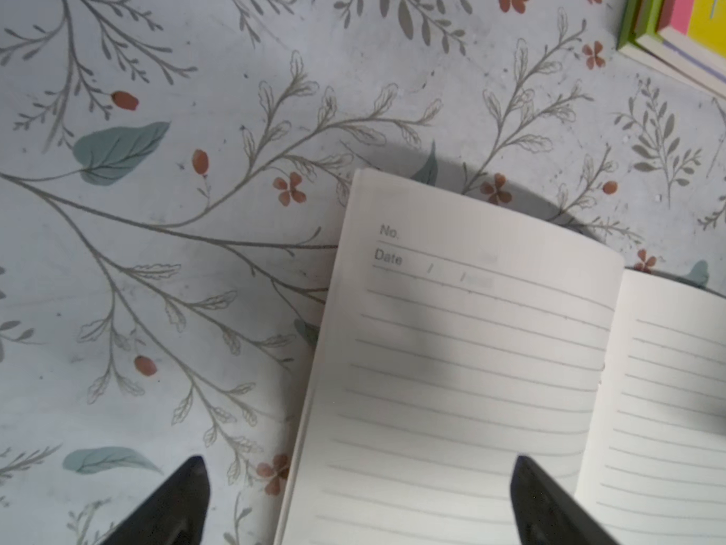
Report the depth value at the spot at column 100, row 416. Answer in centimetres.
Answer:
12.6
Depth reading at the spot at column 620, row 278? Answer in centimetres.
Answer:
16.1
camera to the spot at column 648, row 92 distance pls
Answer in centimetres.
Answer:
16.9
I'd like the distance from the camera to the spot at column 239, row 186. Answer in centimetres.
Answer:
13.3
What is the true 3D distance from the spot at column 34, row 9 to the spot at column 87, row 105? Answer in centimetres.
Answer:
3.2
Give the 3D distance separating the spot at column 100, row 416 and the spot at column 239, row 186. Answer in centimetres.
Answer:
9.2
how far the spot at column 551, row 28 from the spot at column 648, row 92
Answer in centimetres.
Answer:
5.6
